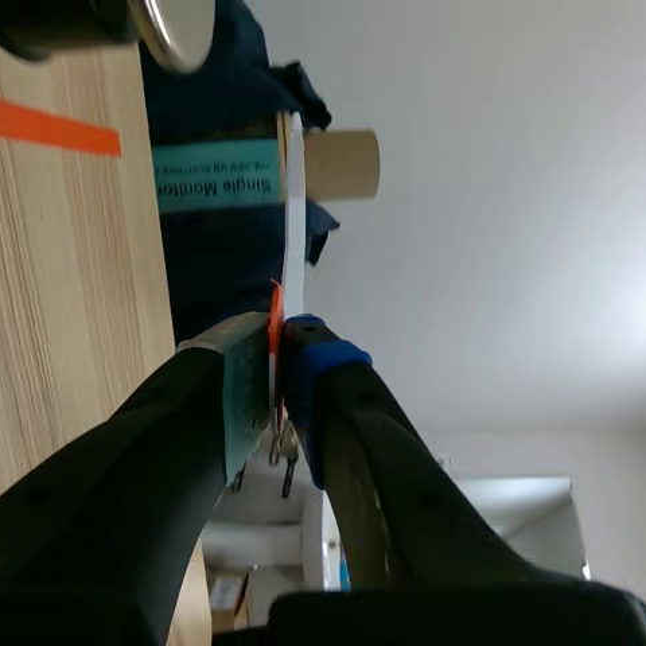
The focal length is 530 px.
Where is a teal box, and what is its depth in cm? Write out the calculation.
Pixel: (202, 175)
Edges: (214, 142), (220, 208)
Size in the image = sqrt((220 - 214)^2 + (208 - 142)^2) = 66 px
Real size ≈ 6.6 cm
Depth = focal length * real size / size in the image = 530 * 6.6 / 66 = 53.0 cm
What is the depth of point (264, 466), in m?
2.46
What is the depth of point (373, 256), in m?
1.35
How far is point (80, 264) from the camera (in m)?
0.34
